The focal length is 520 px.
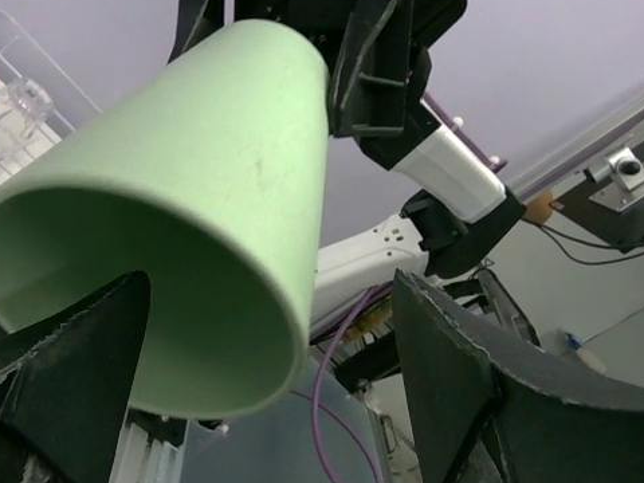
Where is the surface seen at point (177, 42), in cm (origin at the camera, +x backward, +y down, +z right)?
(-22.5, -8.8, -6.4)

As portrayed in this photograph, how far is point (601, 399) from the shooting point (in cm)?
6.8

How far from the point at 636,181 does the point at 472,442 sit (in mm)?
889

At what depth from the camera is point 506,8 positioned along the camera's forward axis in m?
0.75

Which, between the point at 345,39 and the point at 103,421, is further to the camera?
the point at 345,39

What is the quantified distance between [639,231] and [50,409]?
0.83 metres

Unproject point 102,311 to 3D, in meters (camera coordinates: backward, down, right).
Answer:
(-0.115, 0.016, -0.049)

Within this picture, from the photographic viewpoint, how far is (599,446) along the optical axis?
0.06 meters

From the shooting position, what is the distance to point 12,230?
130 millimetres

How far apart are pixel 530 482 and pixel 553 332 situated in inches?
130.22

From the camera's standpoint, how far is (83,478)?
0.10 metres

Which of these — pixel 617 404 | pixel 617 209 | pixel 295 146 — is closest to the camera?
pixel 617 404

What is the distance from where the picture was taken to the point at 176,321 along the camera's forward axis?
16.7 centimetres

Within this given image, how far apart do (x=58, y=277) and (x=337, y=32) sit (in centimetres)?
18.3

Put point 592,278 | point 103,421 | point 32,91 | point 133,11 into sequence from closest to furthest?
point 103,421 < point 32,91 < point 133,11 < point 592,278

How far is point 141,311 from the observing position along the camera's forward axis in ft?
0.47

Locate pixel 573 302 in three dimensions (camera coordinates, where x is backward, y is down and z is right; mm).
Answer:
(-2995, 338, 1400)

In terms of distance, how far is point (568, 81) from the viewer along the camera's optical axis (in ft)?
2.67

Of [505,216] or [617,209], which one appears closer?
[505,216]

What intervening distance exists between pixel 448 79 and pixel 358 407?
67.0cm

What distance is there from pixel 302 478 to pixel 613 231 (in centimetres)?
58.4

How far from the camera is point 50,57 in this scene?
71.7 cm
